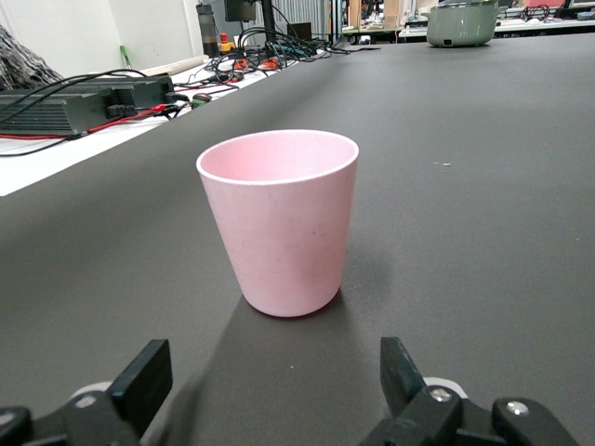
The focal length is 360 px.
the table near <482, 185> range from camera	31 cm
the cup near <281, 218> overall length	10 cm
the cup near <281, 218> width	6 cm
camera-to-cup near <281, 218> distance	15 cm
